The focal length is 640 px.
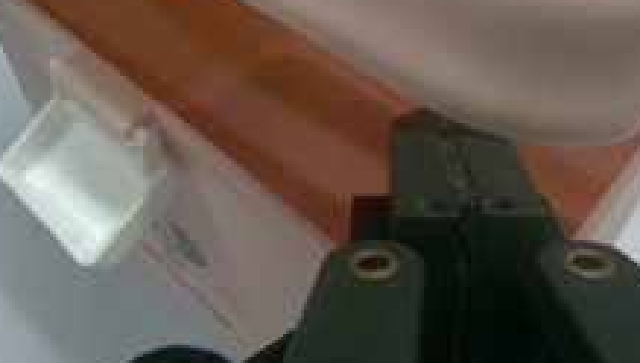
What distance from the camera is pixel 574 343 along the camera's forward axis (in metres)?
0.060

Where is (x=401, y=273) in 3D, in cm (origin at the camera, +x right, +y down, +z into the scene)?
(0.9, 1.0, 7.0)

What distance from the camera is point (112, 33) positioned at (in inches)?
6.72

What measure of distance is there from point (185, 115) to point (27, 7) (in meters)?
0.070

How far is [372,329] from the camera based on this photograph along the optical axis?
2.46 inches

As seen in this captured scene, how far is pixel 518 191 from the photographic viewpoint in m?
0.082

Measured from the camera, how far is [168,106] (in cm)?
14.9

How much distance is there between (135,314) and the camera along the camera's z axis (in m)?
0.261

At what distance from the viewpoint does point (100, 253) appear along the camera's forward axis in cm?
15.5

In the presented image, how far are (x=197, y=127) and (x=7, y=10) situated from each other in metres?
0.092

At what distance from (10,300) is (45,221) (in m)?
0.120

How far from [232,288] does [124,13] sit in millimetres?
83

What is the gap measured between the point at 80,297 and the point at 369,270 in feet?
0.721

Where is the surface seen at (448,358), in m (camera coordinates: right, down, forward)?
(0.016, 0.022, 0.080)

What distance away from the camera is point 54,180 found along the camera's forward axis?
0.566ft

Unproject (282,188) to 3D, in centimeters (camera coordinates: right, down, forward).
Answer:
(-0.6, 0.1, 11.4)

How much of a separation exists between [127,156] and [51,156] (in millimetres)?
32

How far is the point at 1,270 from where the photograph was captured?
276 mm
